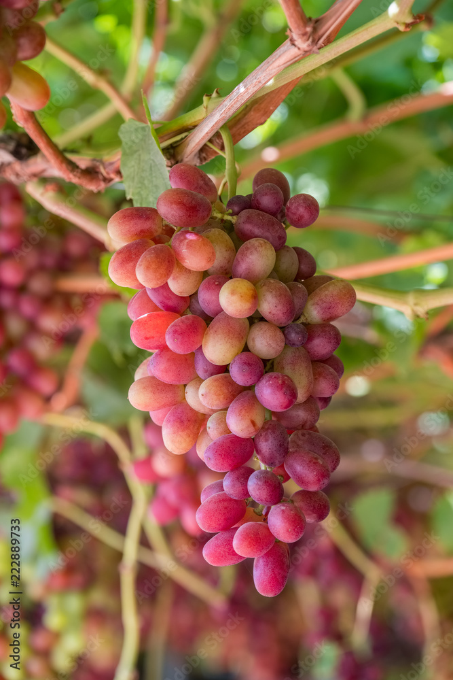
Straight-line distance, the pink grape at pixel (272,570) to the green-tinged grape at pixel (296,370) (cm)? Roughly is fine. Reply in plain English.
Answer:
Estimated: 8 centimeters.
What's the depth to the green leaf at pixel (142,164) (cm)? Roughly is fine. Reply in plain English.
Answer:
That's 37 centimeters.
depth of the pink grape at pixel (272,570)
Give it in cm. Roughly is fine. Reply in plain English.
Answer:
Somewhere near 31 centimeters.
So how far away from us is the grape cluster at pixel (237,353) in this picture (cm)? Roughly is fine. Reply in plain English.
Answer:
Maybe 33 centimeters.
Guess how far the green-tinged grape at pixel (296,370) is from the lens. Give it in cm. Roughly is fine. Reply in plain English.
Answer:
Close to 33 centimeters.
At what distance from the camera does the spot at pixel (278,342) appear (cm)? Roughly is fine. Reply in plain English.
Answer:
Somewhere near 33 centimeters.
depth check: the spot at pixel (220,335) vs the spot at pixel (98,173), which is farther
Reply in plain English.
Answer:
The spot at pixel (98,173).
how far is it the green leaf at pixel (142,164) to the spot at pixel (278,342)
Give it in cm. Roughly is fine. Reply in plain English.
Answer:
Close to 12 centimeters.
